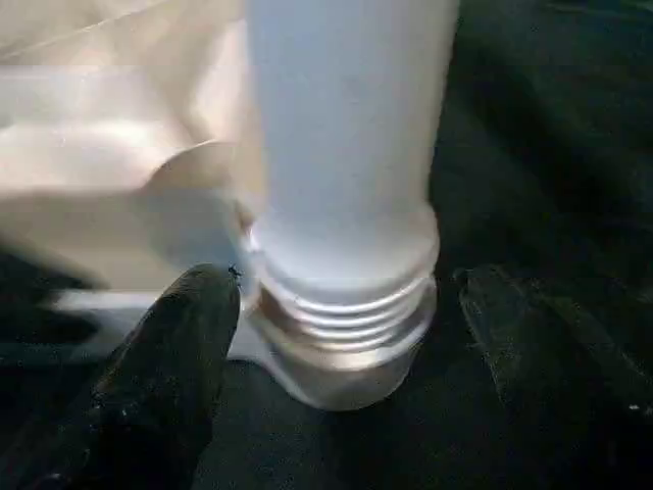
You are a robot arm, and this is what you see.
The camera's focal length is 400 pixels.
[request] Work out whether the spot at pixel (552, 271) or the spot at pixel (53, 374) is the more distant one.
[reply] The spot at pixel (552, 271).
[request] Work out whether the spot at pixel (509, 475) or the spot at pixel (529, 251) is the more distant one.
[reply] The spot at pixel (529, 251).
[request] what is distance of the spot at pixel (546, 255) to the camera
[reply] 20.5 centimetres.
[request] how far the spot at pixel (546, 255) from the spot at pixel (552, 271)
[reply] 1.0 centimetres.
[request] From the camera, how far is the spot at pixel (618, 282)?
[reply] 19.4 centimetres.
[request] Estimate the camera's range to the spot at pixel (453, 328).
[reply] 17.9 centimetres.
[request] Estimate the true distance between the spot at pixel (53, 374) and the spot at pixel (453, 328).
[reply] 17.2 centimetres.
